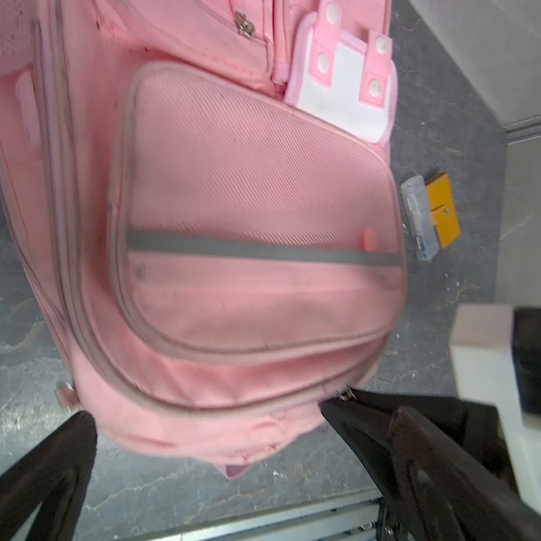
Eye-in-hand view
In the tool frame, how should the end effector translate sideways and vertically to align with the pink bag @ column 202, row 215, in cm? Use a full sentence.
In the tool frame, pointing the fingers straight at the pink bag @ column 202, row 215 calls for a shift of 2.0 centimetres left and 3.7 centimetres up.
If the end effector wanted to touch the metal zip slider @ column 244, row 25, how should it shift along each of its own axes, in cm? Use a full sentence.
Using the gripper's own axes, the move from the fingertips to the metal zip slider @ column 244, row 25 is 0.2 centimetres right, 12.2 centimetres up and 15.3 centimetres forward.
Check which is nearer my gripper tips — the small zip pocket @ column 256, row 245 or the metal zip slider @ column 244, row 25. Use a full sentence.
Given the small zip pocket @ column 256, row 245 and the metal zip slider @ column 244, row 25, the closer one to the gripper is the small zip pocket.
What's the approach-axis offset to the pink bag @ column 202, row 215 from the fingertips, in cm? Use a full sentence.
Moving straight along its axis, the tool tip reaches the level of the pink bag @ column 202, row 215 after 8.3 centimetres.
